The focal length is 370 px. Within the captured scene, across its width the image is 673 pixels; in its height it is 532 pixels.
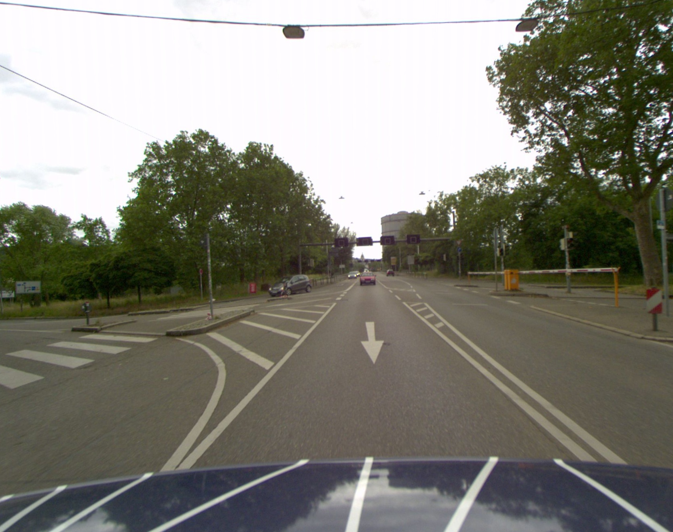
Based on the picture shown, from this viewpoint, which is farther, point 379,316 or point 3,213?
point 3,213

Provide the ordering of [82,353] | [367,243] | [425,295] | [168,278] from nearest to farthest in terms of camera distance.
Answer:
[82,353] → [425,295] → [168,278] → [367,243]

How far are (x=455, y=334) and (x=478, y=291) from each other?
620 inches

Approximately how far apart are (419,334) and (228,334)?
5.60m

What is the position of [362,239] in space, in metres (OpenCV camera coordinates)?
(3.74, -3.48, 48.59)

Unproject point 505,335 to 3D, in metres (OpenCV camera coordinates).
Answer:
(4.04, 1.66, 8.33)

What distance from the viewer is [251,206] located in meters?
45.2

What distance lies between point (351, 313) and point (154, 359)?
24.6 ft

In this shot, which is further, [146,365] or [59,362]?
[59,362]

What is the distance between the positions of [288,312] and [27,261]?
5202 cm

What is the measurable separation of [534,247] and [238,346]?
3495 cm

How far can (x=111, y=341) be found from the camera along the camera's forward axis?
1195 cm

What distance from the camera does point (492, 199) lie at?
42.4 meters

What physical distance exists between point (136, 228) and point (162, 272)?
3.95 m

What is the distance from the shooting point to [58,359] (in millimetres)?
9565

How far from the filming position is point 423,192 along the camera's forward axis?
28.4 meters

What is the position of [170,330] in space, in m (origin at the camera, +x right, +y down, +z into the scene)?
(-5.39, 2.15, 12.72)

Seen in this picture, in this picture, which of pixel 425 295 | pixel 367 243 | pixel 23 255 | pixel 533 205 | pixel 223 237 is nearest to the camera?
pixel 425 295

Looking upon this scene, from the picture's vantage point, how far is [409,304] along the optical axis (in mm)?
16306

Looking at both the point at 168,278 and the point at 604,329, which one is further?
the point at 168,278

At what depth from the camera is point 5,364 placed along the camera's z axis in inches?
373

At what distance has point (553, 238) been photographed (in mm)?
33138

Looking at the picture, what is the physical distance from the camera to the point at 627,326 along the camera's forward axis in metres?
8.10
